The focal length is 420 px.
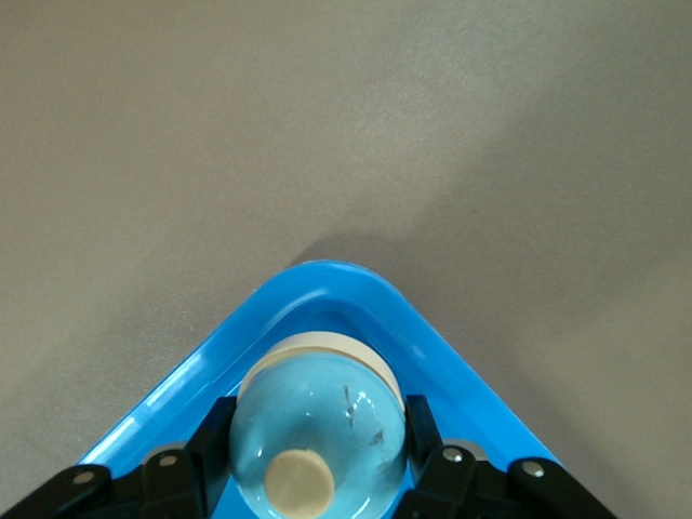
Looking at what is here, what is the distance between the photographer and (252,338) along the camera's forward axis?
156 mm

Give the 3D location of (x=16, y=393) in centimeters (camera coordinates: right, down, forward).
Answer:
(-15.1, 6.0, 18.8)

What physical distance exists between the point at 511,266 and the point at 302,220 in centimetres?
9.8

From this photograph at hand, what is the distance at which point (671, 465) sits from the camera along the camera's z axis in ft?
0.661

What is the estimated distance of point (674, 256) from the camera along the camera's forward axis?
0.631 ft

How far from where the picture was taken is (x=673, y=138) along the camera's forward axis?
0.188m

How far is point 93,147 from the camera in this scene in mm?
180

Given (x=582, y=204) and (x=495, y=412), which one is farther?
(x=582, y=204)

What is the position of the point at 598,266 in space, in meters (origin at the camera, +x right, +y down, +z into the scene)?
(0.116, 0.002, 0.192)

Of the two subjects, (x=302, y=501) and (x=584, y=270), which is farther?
(x=584, y=270)

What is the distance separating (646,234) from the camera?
19.1 cm

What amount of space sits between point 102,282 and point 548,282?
202 mm

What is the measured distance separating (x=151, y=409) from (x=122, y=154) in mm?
108

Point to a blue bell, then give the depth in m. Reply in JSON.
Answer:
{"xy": [317, 433], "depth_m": 0.119}

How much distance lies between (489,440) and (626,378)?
8.4 cm

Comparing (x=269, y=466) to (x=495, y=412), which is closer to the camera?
(x=269, y=466)

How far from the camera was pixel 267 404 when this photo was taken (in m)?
0.124

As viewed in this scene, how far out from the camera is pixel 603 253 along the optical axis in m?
0.191
